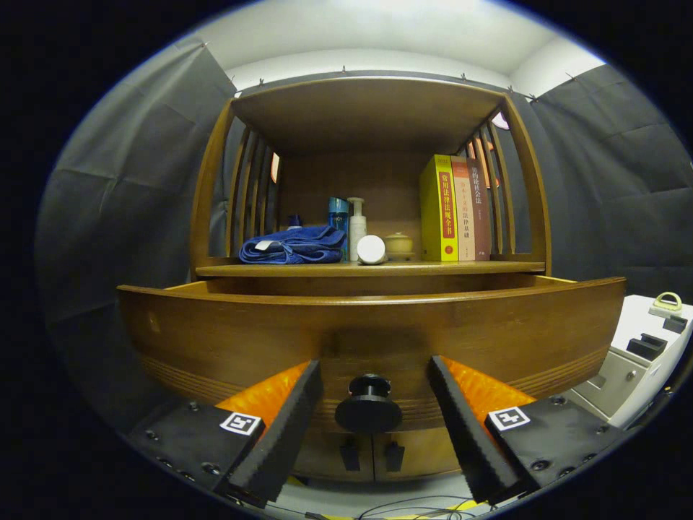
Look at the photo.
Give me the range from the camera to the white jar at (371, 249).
Somewhere near 12.2 inches.
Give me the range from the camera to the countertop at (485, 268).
Somewhere near 10.9 inches.
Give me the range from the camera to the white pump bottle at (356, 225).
Somewhere near 24.0 inches.
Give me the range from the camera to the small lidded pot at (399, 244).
Somewhere near 22.3 inches.
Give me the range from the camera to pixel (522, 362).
Somewhere near 5.4 inches.
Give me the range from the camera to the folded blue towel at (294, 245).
Somewhere near 15.5 inches.
